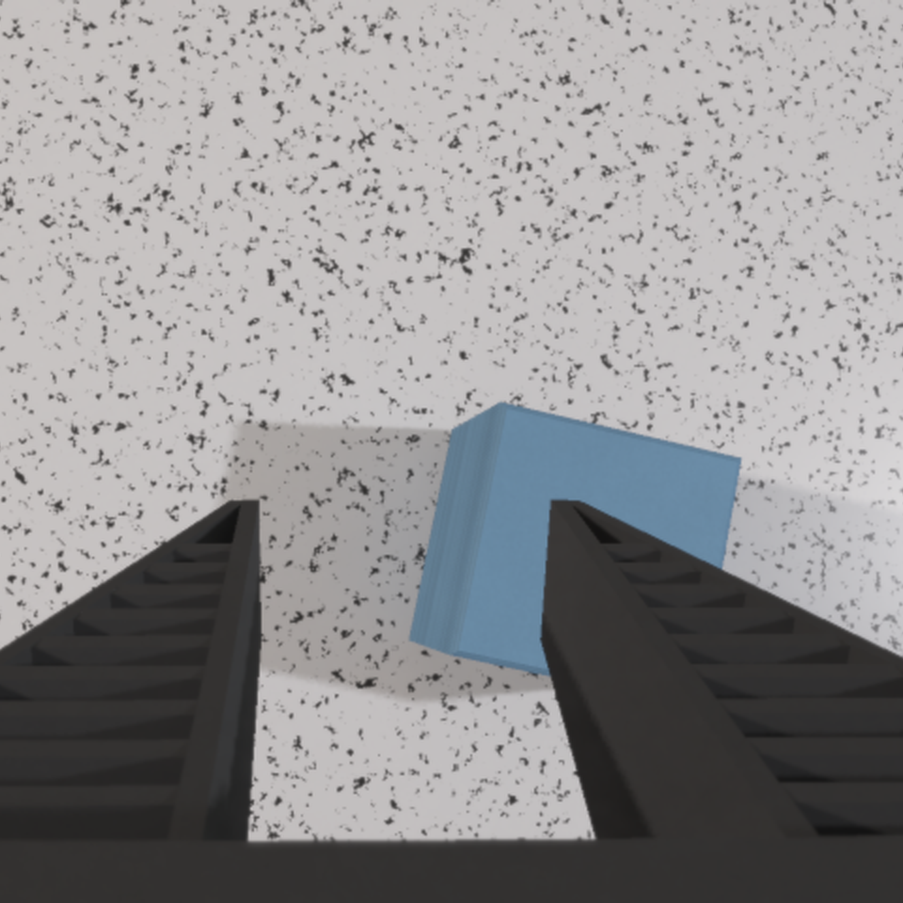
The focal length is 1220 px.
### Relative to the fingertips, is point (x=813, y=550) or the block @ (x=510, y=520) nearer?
the block @ (x=510, y=520)

